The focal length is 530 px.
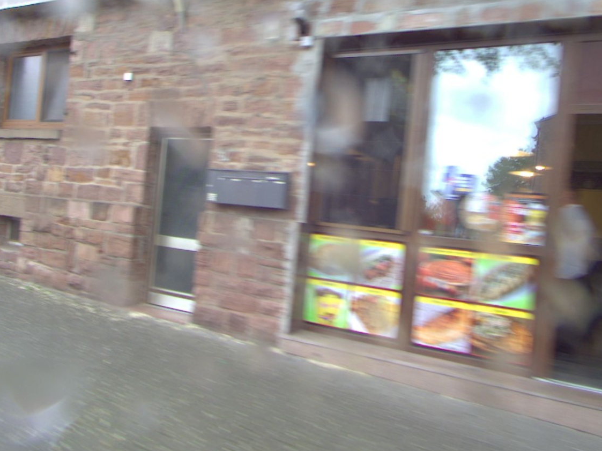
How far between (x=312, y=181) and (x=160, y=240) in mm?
2232

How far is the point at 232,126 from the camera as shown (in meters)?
5.60

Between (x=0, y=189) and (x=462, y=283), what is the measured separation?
6452 mm

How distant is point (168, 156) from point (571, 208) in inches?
182

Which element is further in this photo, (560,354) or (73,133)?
(73,133)

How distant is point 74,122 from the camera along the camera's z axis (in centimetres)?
678

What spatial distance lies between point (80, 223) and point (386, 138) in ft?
12.8

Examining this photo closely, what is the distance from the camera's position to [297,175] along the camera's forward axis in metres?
5.26

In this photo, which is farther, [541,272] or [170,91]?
[170,91]

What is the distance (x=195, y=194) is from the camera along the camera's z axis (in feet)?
25.8

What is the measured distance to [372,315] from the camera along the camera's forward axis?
5020mm

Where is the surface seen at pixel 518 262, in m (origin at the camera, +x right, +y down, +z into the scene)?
(1.85, 0.30, 4.54)

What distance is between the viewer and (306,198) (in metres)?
5.21

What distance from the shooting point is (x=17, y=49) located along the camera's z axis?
7.69 m

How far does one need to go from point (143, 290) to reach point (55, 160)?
7.07ft

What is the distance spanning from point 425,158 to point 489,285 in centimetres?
123

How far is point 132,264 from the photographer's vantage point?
615cm

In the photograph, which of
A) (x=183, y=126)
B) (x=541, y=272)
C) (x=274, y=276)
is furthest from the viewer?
(x=183, y=126)

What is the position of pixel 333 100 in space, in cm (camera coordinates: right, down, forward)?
(33, -124, 549)

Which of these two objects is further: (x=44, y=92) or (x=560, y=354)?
(x=44, y=92)

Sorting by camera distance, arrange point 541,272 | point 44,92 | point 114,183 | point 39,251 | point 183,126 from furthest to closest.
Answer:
1. point 44,92
2. point 39,251
3. point 114,183
4. point 183,126
5. point 541,272

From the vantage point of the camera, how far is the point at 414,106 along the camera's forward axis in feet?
16.1

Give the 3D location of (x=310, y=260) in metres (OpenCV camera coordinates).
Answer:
(0.09, 0.34, 5.37)
